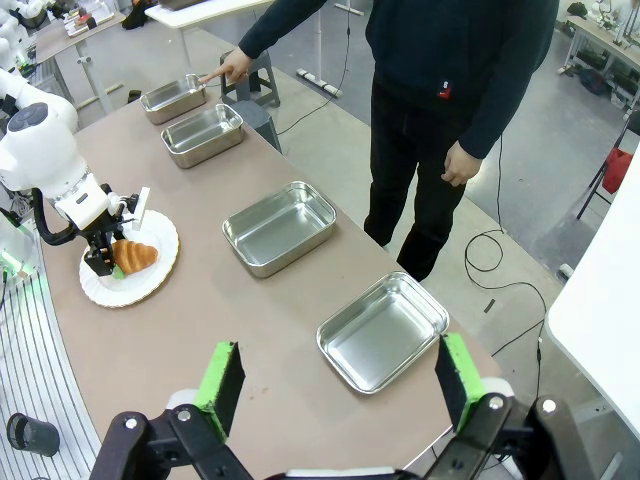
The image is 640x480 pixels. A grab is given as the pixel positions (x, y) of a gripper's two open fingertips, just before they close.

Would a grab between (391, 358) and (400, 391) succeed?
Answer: Yes

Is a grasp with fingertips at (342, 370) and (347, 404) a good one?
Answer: No

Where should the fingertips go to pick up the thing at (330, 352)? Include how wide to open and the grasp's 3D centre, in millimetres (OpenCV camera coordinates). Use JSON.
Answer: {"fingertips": [[347, 296], [373, 321]], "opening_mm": 59, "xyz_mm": [63, 97, 564]}

